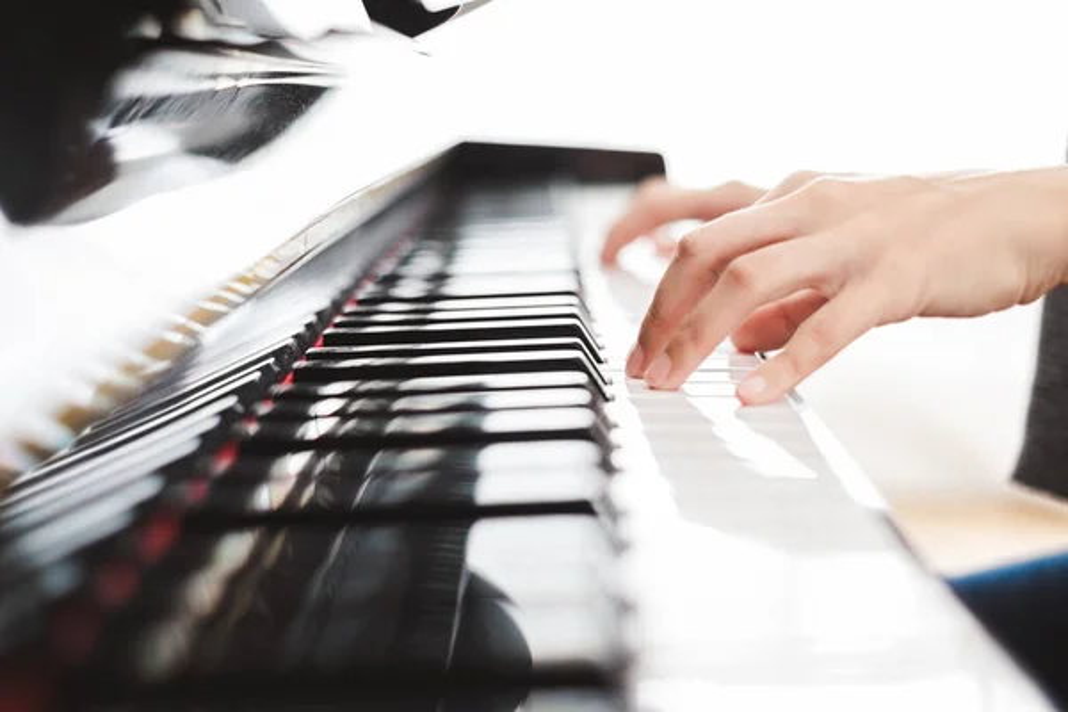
What is the distance between the camera and the black piano key at [403, 495] (centimeters)? Answer in a sentence. The camera is separated from the black piano key at [403, 495] by 31.8 cm.
depth from camera for the point at [186, 299]
(in centimeters) Answer in a sentence. The camera sees the point at [186, 299] at a depth of 36.7 cm.
What is the depth value of the point at [267, 525] (centimeters)? Answer in a sentence. By my estimate, the point at [267, 525] is 30.7 cm from the camera.
How much distance separates the camera from the point at [22, 125] (centimeters)? Answer in a sentence. Along the camera's viewing axis, the point at [22, 125] is 31.6 cm out.
what depth is the point at [34, 38] at
(in centimeters) Answer in a sentence. Seen from the camera, the point at [34, 38] lies at a depth of 32.2 cm.
